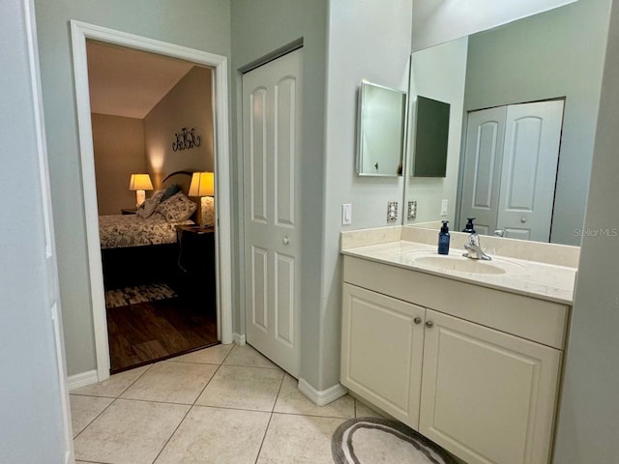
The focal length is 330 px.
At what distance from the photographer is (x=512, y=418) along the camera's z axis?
121 centimetres

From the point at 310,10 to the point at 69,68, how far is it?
133 centimetres

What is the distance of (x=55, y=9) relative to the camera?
1.74m

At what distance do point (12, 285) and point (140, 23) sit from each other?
187 centimetres

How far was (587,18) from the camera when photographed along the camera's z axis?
1.42 meters

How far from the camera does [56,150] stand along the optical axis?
181cm

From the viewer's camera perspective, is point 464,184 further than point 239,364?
No

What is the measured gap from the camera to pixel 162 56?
7.04 ft

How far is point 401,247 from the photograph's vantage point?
192cm

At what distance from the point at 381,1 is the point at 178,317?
2856mm

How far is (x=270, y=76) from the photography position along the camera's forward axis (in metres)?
2.08

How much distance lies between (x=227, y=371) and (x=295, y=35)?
2073 mm

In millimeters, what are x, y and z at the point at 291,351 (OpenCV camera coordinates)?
(-114, 760, 2121)

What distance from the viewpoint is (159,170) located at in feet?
20.1

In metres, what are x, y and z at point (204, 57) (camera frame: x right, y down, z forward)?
(-0.70, -1.16, 2.22)

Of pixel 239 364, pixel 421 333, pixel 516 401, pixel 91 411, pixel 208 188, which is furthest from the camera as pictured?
pixel 208 188

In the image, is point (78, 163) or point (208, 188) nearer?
point (78, 163)

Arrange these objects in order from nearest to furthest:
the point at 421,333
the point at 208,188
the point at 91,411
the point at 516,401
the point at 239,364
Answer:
the point at 516,401, the point at 421,333, the point at 91,411, the point at 239,364, the point at 208,188

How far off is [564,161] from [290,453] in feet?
5.97

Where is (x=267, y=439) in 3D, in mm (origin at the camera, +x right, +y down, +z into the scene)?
(-203, 999, 1606)

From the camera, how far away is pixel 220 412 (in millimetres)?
1792

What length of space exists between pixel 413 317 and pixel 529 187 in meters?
0.88

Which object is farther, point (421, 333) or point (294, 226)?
point (294, 226)
